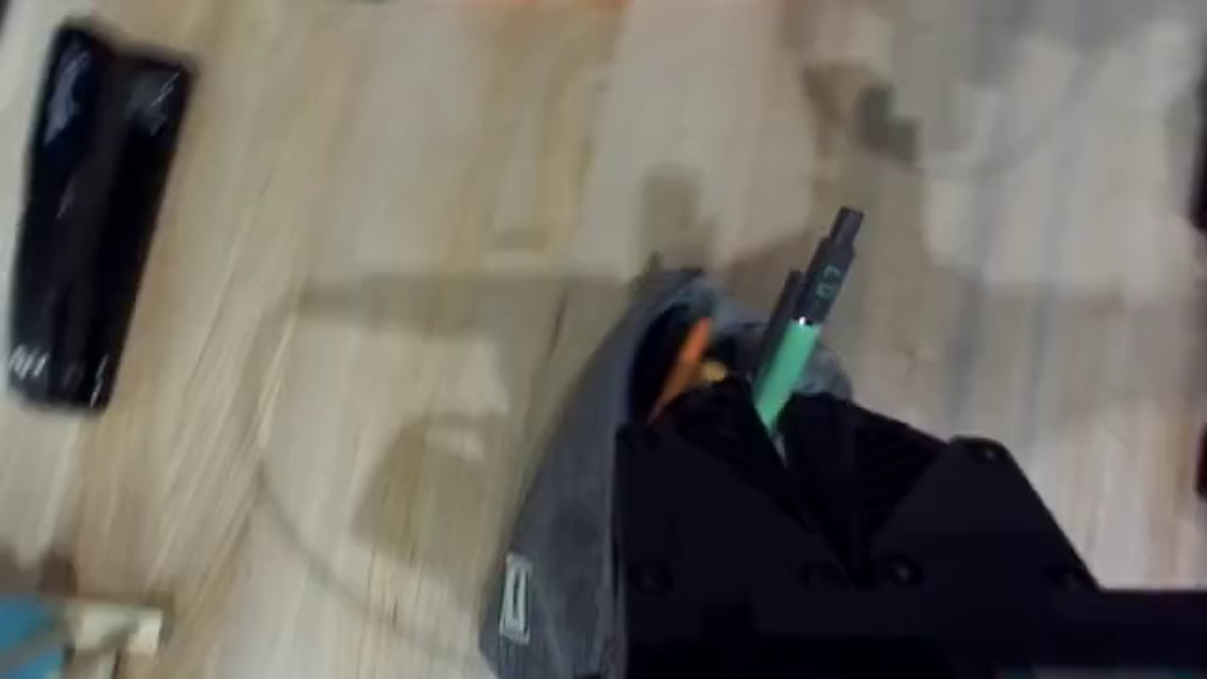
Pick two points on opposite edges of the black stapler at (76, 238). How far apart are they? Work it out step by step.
Actual size ≈ 17.1 cm
Endpoints: (34, 404), (126, 48)
Size in pixels = √((126 - 34)² + (404 - 48)²) = 368 px
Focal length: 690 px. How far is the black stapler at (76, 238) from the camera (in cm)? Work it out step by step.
Distance from the camera = focal length · actual size / size in pixels = 690 · 17.1 / 368 = 32.1 cm
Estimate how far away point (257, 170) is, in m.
0.369
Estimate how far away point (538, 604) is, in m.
0.310
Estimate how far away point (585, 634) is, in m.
0.282
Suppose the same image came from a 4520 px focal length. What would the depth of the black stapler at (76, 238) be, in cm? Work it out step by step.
Distance from the camera = focal length · actual size / size in pixels = 4520 · 17.1 / 368 = 210.0 cm
